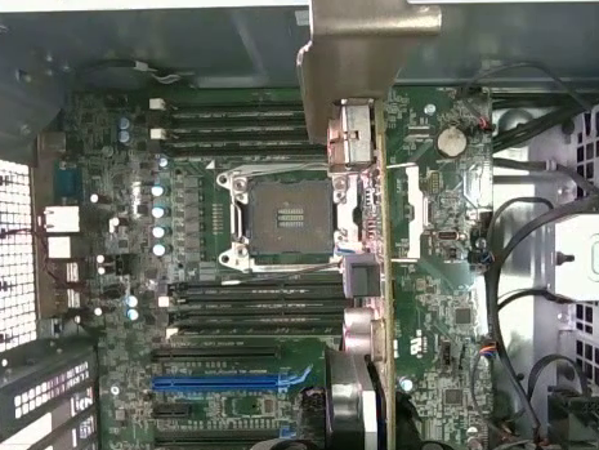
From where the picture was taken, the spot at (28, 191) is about 13 in away.
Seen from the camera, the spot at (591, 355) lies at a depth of 13 in.
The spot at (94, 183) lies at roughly 15 in from the camera.
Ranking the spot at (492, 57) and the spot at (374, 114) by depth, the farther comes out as the spot at (492, 57).
